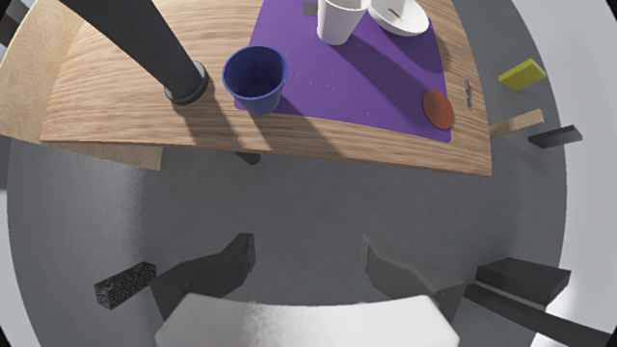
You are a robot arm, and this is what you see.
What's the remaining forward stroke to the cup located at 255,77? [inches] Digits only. 8.6
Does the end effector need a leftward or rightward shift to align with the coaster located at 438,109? right
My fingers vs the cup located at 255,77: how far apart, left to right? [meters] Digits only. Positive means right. -0.089
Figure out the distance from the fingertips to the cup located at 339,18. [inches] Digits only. 13.7
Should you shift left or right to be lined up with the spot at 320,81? right
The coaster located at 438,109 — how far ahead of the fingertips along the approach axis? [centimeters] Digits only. 27.0
